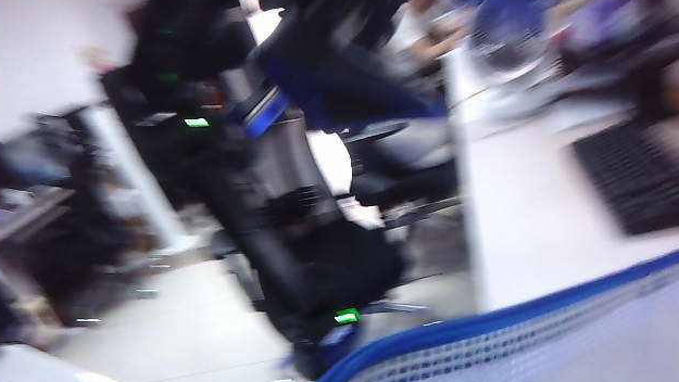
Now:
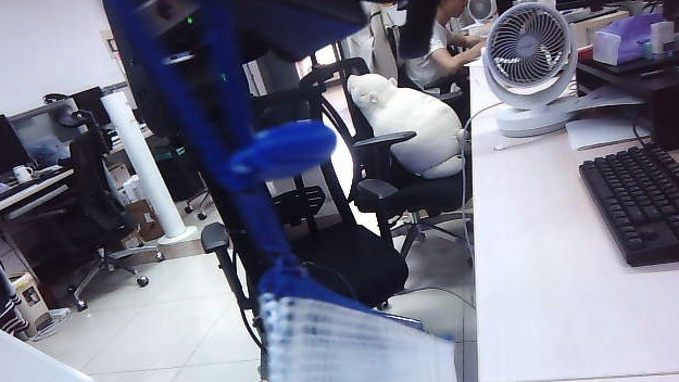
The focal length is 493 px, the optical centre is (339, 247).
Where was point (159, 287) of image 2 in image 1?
[167, 297]
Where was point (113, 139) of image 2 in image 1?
[104, 155]
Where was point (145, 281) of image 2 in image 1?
[153, 293]
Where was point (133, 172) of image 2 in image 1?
[130, 187]
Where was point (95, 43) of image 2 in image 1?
[81, 63]
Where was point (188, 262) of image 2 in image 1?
[191, 270]
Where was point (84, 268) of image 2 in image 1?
[92, 285]
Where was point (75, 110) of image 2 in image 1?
[69, 130]
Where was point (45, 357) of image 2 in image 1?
[80, 372]
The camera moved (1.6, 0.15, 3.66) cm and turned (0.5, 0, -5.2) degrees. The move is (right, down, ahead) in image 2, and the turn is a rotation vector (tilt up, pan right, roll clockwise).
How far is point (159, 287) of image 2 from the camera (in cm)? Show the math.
Same point in image 1: (167, 297)
Lens distortion: small
With the camera's turn undone = (167, 297) rotated by (-0.5, 0, 5.2) degrees = (163, 286)
Disparity in x = 163 - 159 = 4 px, too small to triangulate
Estimated depth ~ 308.3 cm
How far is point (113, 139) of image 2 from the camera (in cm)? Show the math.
Same point in image 1: (104, 155)
Lens distortion: small
With the camera's turn undone = (104, 155) rotated by (-0.5, 0, 5.2) degrees = (114, 139)
Disparity in x = 114 - 113 = 1 px, too small to triangulate
Estimated depth ~ 355.5 cm
